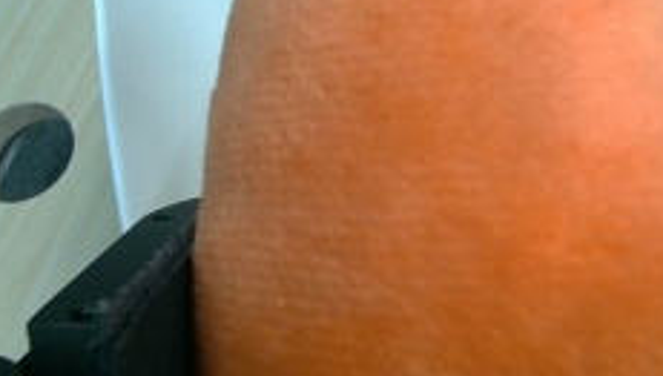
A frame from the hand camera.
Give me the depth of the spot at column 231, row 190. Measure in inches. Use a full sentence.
From where the picture was taken, the spot at column 231, row 190 is about 2.9 inches away.

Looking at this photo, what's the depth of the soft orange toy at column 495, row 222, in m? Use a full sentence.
The depth of the soft orange toy at column 495, row 222 is 0.059 meters.

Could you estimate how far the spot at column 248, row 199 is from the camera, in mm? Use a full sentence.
Relative to the camera, the spot at column 248, row 199 sits at a depth of 72 millimeters.

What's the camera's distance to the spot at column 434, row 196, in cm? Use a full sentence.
The spot at column 434, row 196 appears at a camera distance of 6.1 centimeters.

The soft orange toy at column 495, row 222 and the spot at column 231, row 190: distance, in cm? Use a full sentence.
A straight line from the soft orange toy at column 495, row 222 to the spot at column 231, row 190 would be 3.1 centimeters long.

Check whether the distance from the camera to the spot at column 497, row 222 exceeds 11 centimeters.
no

